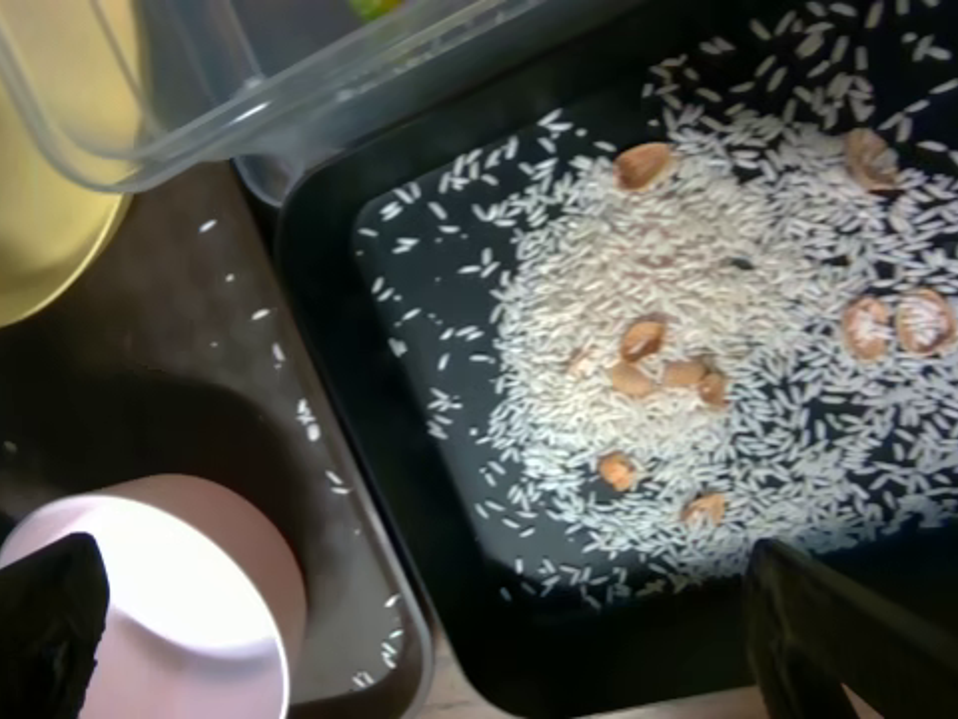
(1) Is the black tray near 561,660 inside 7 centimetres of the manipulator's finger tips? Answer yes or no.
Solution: No
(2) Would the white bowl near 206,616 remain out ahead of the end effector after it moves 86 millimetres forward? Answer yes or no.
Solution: Yes
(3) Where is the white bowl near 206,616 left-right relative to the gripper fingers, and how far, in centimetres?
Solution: Left by 8.9 centimetres
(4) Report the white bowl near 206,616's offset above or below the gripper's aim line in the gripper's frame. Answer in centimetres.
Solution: Down by 14.2 centimetres
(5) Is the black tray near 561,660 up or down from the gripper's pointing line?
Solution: Down
